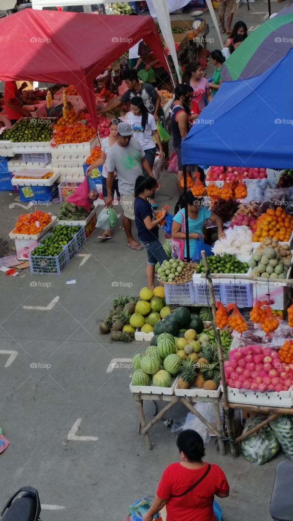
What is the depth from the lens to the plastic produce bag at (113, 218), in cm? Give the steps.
Opposite edges: (111, 207), (112, 227)
Real span across the line of sight ≈ 29.2 cm
Span in pixels = √((112 − 111)² + (227 − 207)²) = 20 px
Focal length ≈ 660 px
Depth = focal length × real span ÷ span in pixels = 660 × 29.2 ÷ 20 = 963.6 cm
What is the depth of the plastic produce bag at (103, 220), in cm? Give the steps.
Opposite edges: (104, 207), (105, 230)
Real span across the line of sight ≈ 33.4 cm
Span in pixels = √((105 − 104)² + (230 − 207)²) = 23 px
Depth = focal length × real span ÷ span in pixels = 660 × 33.4 ÷ 23 = 958.4 cm
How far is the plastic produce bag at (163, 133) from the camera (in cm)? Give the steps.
Opposite edges: (157, 120), (163, 143)
Real span across the line of sight ≈ 38.1 cm
Span in pixels = √((163 − 157)² + (143 − 120)²) = 24 px
Depth = focal length × real span ÷ span in pixels = 660 × 38.1 ÷ 24 = 1047.8 cm
